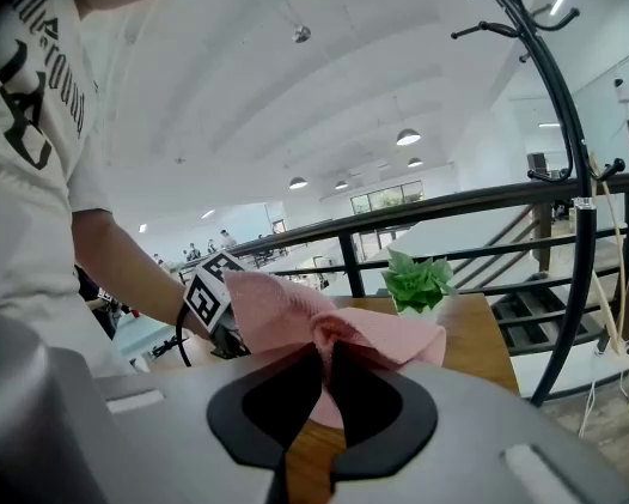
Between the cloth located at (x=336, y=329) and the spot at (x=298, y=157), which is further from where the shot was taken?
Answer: The spot at (x=298, y=157).
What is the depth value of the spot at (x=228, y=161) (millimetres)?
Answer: 4519 millimetres.
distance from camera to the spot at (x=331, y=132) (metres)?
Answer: 4.228 metres.
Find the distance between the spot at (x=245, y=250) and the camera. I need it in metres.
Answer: 1.210 metres.
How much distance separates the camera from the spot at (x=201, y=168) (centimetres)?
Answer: 408.6 centimetres.
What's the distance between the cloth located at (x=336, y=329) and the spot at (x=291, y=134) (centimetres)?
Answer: 509.2 centimetres.
